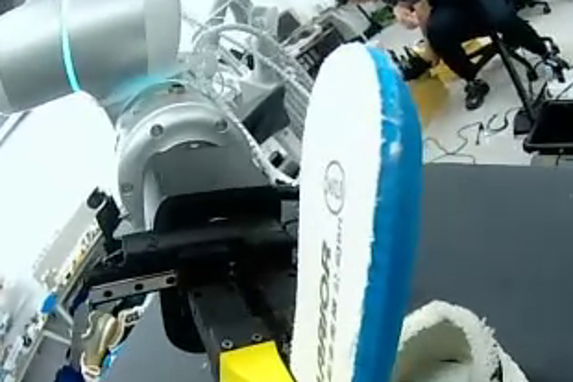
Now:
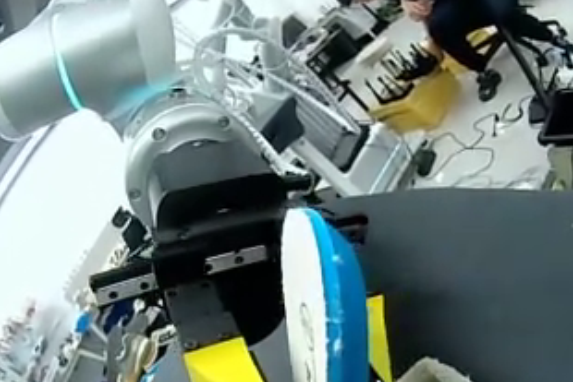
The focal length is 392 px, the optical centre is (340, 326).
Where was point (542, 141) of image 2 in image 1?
[527, 148]
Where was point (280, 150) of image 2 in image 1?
[263, 142]
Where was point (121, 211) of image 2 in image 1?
[96, 192]
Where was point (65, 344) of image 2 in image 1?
[30, 323]
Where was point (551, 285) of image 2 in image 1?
[551, 252]
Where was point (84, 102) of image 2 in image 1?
moved
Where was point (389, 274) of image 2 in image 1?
hidden
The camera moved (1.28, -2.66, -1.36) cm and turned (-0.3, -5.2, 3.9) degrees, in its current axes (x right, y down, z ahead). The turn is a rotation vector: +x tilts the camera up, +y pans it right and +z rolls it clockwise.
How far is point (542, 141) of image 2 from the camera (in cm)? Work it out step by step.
Match in image 1: (527, 148)
Lens distortion: too large to triangulate
Estimated depth ≈ 80.9 cm
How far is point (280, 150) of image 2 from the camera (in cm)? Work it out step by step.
Match in image 1: (263, 142)
Lens distortion: too large to triangulate
Estimated depth ≈ 124.6 cm
